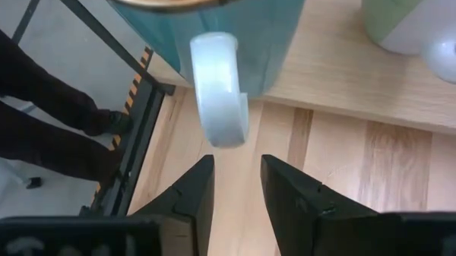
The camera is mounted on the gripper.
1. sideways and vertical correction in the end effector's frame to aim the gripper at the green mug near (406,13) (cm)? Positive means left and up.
[-9.1, 6.4]
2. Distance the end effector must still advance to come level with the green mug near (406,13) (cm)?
4.5
